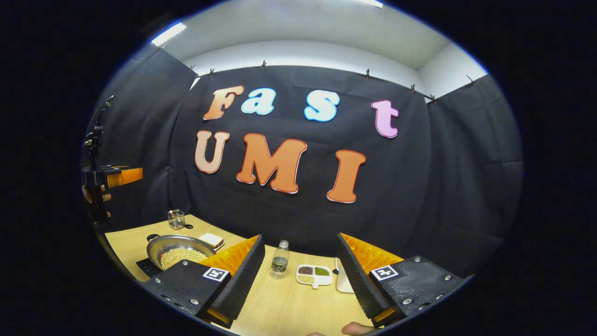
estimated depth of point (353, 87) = 64 cm.
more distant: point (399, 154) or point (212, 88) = Point (212, 88).
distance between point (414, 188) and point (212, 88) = 149 cm.
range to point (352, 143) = 69 cm.
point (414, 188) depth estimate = 63 cm.
